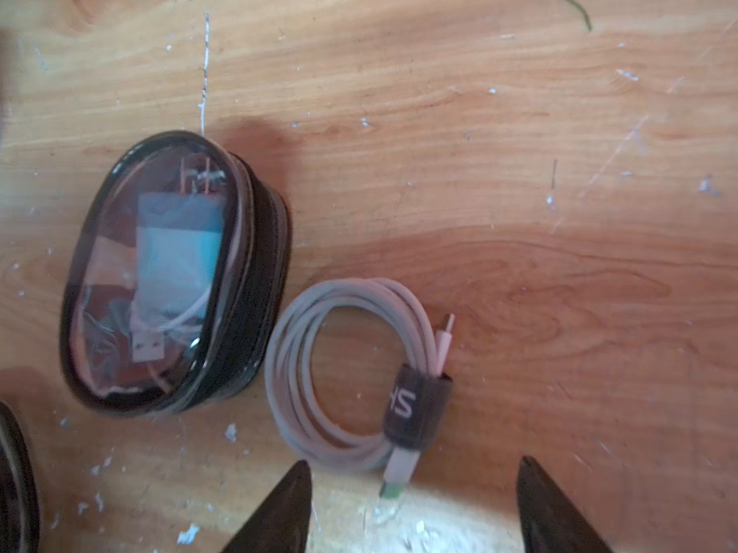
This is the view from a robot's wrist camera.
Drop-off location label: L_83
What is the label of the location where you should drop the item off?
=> The drop-off location label is L_83.
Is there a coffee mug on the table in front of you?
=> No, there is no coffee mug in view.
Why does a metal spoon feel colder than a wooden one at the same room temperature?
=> Metal conducts heat away from the skin faster than wood does, so it feels colder.
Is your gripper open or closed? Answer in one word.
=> Open
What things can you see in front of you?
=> I can see a coiled pale cable with a dark strap, a black-edged clear pouch with items inside, part of another dark-edged object, a thin green strand and a wooden surface.
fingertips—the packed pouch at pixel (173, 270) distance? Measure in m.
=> Around 0.12 metres
